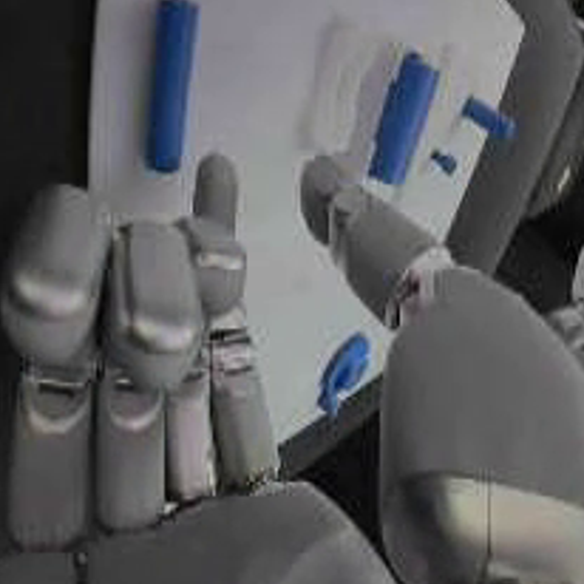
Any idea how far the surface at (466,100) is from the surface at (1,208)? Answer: 31.0 cm
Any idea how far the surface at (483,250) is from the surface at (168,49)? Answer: 51.6 cm
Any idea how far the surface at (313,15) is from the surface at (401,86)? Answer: 7.3 cm
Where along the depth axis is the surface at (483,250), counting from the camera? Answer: 52.1 cm
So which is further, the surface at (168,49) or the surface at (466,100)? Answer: the surface at (466,100)
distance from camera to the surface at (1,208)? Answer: 11.9 cm
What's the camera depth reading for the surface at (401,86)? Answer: 20.6 cm
